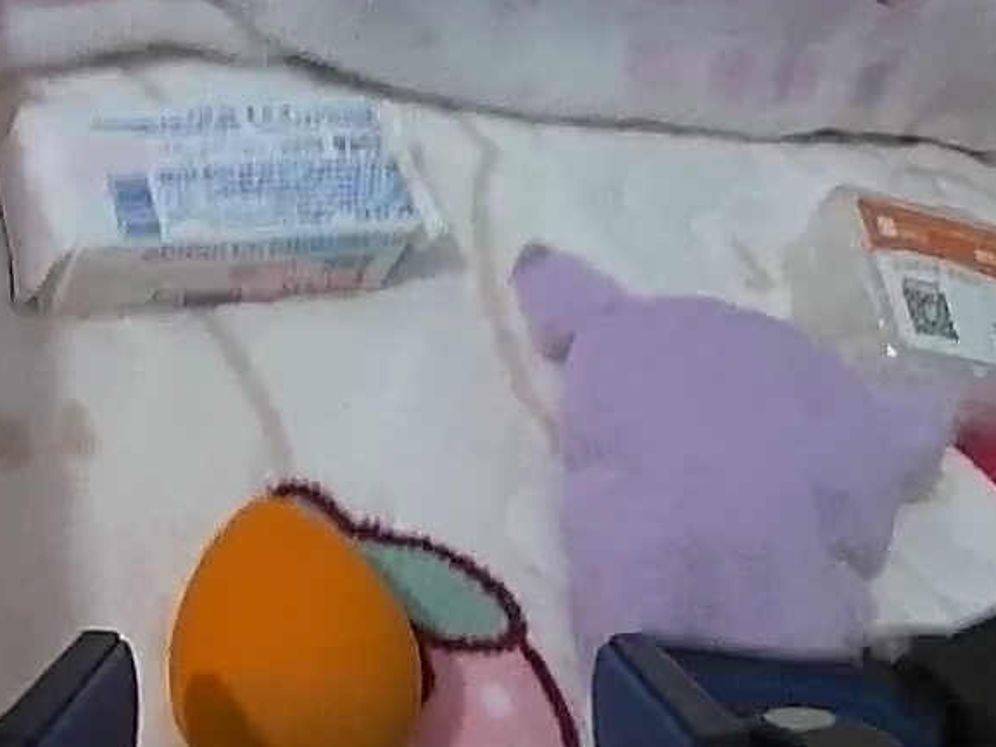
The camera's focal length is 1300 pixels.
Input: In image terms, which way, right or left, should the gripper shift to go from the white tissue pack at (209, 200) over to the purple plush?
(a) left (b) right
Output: b
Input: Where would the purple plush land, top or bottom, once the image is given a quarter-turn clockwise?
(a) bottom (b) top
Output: a
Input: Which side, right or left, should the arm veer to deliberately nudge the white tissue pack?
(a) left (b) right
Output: a
